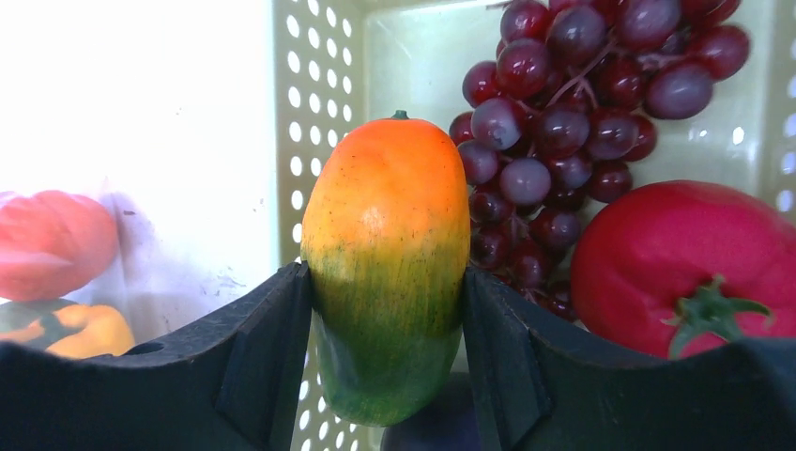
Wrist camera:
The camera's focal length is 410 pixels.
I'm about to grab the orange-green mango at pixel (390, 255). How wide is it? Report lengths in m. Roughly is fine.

0.05 m

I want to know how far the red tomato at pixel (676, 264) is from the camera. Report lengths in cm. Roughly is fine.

14 cm

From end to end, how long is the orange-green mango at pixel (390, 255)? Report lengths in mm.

108 mm

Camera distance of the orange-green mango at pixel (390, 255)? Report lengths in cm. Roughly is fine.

12 cm

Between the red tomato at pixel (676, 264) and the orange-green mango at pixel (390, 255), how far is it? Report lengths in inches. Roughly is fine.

4 in

